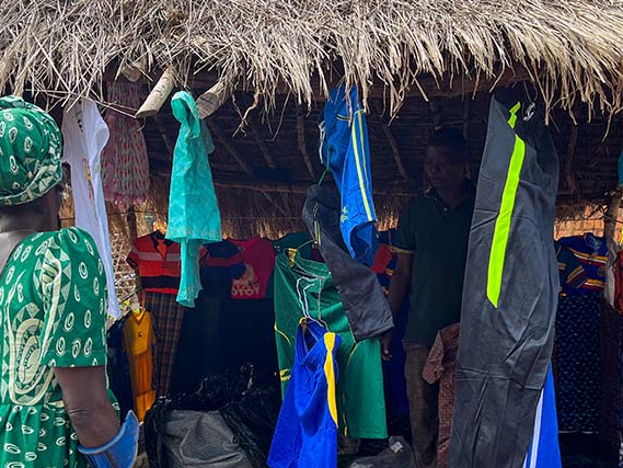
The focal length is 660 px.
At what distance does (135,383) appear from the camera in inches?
165

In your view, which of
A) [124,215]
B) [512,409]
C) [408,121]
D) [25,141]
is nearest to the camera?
[25,141]

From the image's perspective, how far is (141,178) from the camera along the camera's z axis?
3.10 m

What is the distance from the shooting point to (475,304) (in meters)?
2.53

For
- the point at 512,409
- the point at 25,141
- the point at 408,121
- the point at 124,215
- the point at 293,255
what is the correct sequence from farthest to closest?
the point at 124,215, the point at 408,121, the point at 293,255, the point at 512,409, the point at 25,141

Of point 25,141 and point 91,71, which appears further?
point 91,71

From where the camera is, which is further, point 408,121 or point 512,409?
point 408,121

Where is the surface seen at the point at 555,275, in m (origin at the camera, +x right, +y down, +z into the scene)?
(0.90, 0.16, 2.49)

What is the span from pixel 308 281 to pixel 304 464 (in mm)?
908

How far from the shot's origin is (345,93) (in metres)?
2.71

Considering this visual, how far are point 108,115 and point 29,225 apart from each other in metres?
1.21

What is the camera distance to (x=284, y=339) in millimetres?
3667

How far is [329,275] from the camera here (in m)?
3.36

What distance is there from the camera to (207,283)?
501 centimetres

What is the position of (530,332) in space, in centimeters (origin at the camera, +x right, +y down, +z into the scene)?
(79, 36, 243)

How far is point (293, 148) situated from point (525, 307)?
2.77 metres

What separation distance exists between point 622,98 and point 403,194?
3.02 m

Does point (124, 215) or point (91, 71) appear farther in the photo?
point (124, 215)

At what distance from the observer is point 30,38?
2.69m

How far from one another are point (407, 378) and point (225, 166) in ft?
7.43

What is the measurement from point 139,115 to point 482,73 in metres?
1.34

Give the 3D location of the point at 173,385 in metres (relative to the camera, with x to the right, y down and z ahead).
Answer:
(-1.04, 1.13, 4.88)

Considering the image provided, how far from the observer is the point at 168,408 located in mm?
4411
